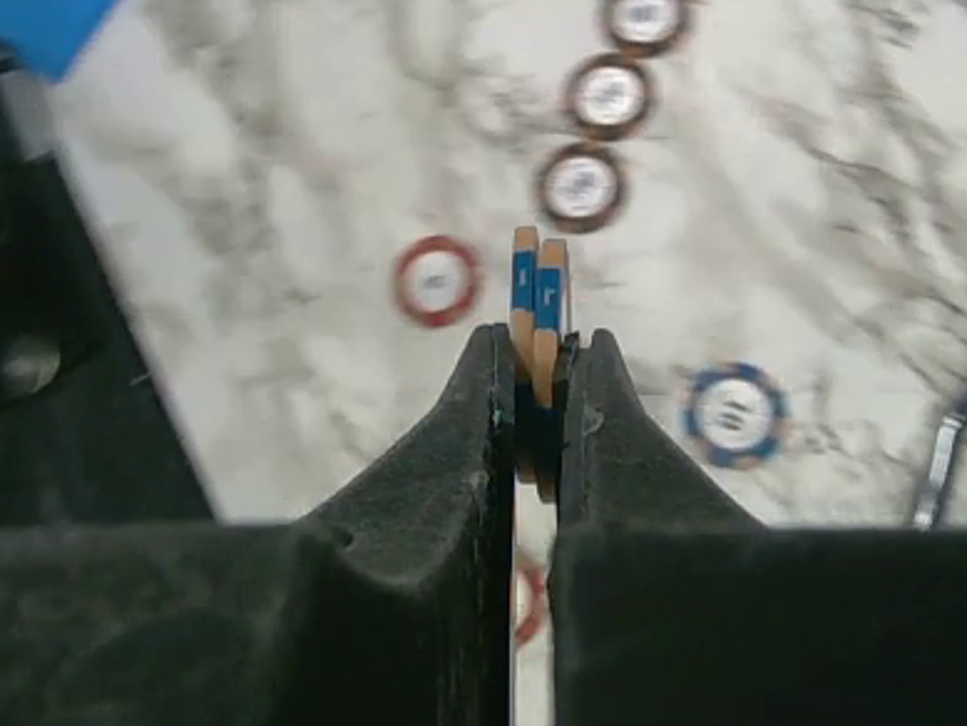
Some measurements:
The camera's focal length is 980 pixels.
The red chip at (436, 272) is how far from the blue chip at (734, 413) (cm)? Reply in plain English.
Looks like 14.1 cm.
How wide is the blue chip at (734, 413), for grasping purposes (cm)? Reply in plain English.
Looks like 3.8 cm.
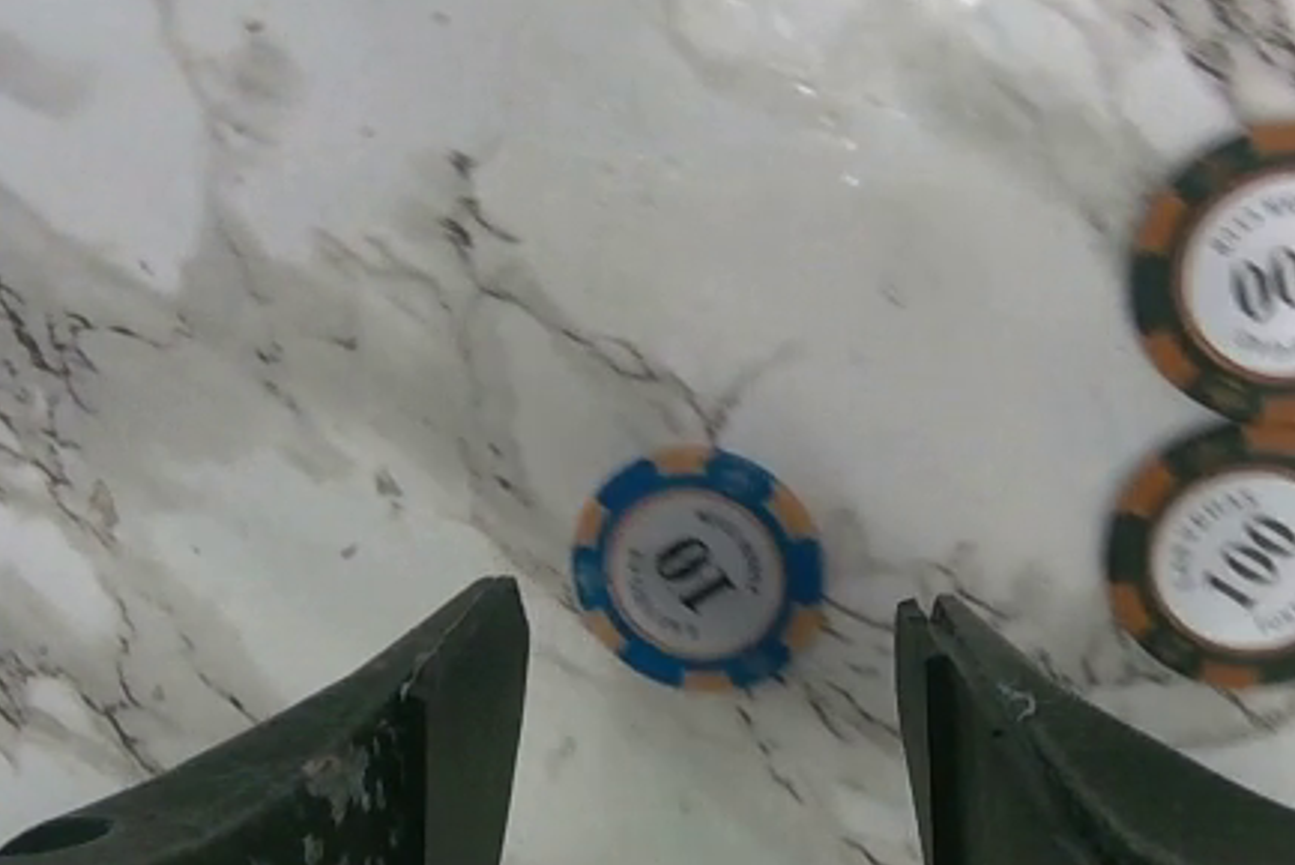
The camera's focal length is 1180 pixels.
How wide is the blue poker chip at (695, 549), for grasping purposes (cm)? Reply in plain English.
Looks like 4.0 cm.
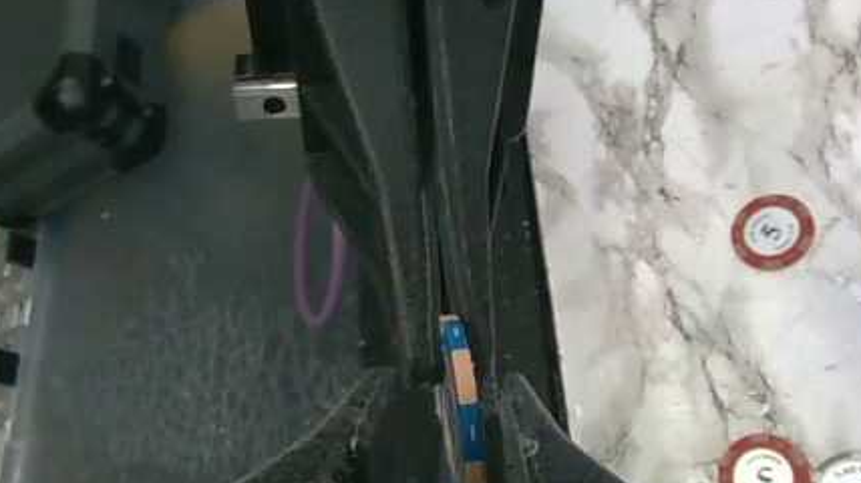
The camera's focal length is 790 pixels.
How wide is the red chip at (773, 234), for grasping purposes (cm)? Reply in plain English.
Looks like 3.8 cm.
